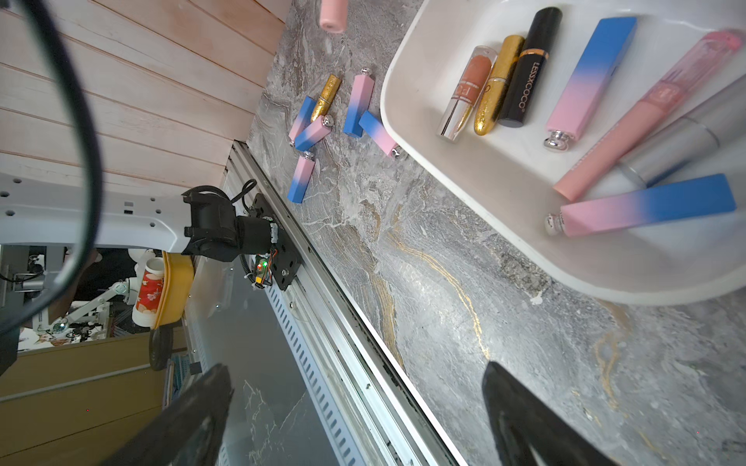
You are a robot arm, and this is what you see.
Operator: How much farther forward along the gripper's pointing direction is the pink-and-blue lipstick at pixel 654,207 than the fingertips? A rough figure will do. Reply in plain English.
Robot: 0.08 meters more.
Operator: In the left-right direction, how far is the pink-and-blue lipstick at pixel 654,207 from the fingers? A rough figure will do. Reply in plain English.
Robot: Probably 0.17 meters to the right.
Operator: Identify whether the end effector should move up or down in the wrist image to point at the pink-and-blue lipstick at pixel 654,207. Reply in plain English.
Robot: Shift up.
